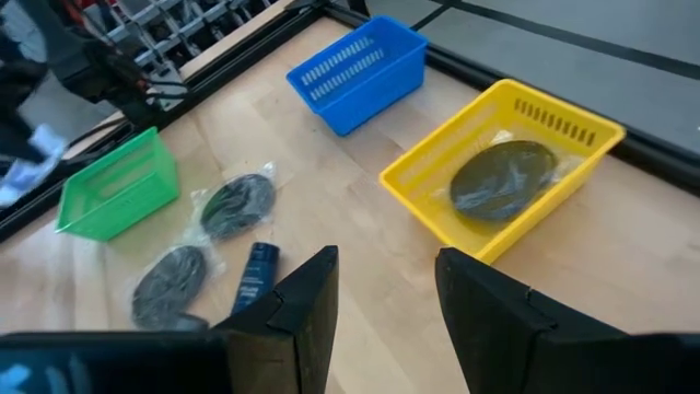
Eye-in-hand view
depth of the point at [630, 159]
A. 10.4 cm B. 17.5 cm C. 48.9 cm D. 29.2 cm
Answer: D
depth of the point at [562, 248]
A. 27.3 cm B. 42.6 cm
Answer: A
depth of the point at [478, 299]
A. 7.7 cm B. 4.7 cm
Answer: A
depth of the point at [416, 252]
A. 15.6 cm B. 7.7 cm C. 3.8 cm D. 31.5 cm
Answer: D
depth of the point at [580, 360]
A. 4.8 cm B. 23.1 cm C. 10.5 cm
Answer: A
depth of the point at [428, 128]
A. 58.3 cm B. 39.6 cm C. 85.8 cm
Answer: B
